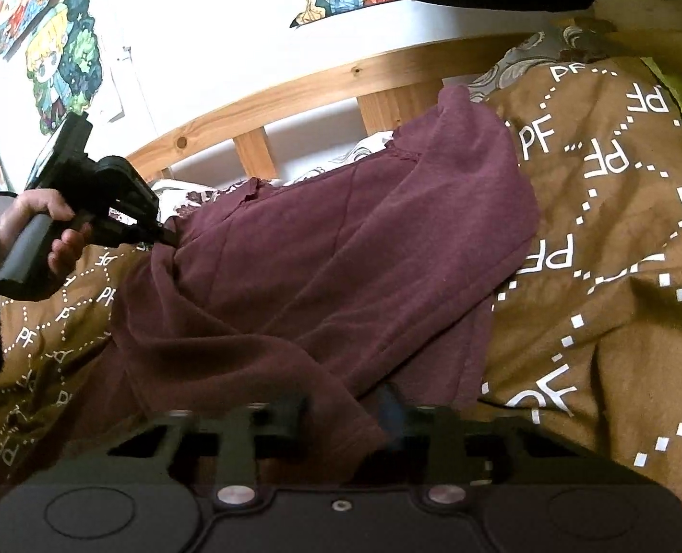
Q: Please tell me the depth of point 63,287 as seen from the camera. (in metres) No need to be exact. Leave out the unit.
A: 0.39
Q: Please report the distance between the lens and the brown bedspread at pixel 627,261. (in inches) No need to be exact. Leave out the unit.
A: 5
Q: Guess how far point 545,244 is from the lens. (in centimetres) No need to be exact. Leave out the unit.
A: 18
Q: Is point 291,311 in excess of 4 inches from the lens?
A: yes
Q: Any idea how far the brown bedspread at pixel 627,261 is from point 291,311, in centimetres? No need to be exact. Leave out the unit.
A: 21
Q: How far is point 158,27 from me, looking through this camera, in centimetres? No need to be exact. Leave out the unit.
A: 46
